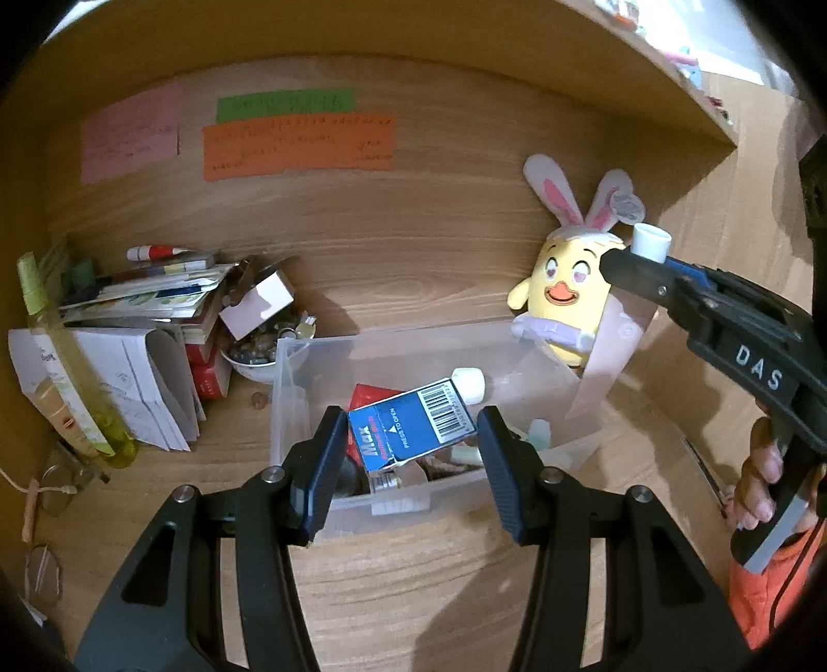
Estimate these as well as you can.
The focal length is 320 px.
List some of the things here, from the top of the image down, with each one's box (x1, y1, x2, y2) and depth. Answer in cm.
1. green paper note: [216, 88, 355, 124]; 23.6 cm
2. orange paper note: [203, 113, 396, 181]; 26.1 cm
3. yellow plush toy: [508, 155, 633, 366]; 34.6 cm
4. white small box: [220, 270, 294, 341]; 28.1 cm
5. pink paper note: [565, 288, 657, 419]; 14.5 cm
6. clear plastic bin: [271, 320, 601, 538]; 35.0 cm
7. red box: [191, 342, 232, 399]; 26.6 cm
8. red box: [346, 384, 401, 467]; 28.8 cm

